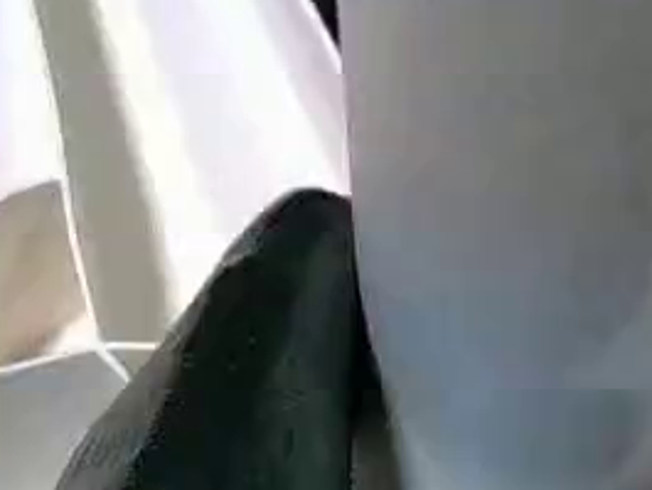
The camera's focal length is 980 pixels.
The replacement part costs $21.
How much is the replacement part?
$21
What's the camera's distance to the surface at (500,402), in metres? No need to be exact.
about 0.07m
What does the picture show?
A blurry close-up of a dark, rounded object against a large smooth grey surface, with a bright, sunlit pale surface with light lines on the left.
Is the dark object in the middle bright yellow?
No, it's dark greenish-black
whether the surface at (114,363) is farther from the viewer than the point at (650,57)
yes
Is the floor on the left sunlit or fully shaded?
Partly sunlit
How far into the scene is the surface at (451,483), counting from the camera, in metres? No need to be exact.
about 0.08m
